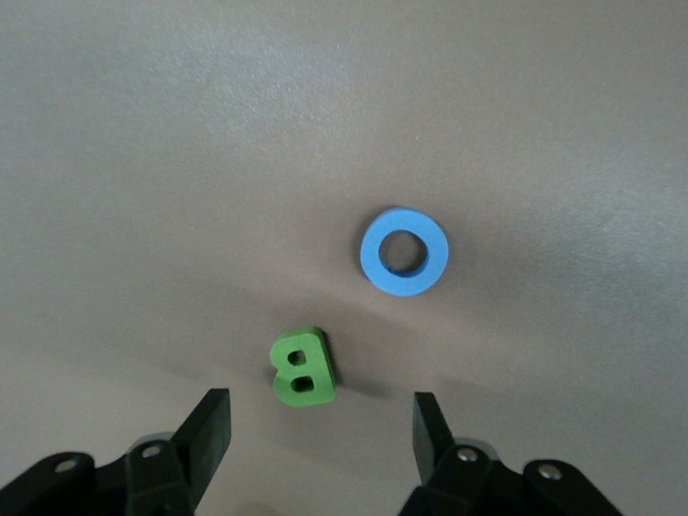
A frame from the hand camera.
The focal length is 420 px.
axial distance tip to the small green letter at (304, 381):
17 millimeters
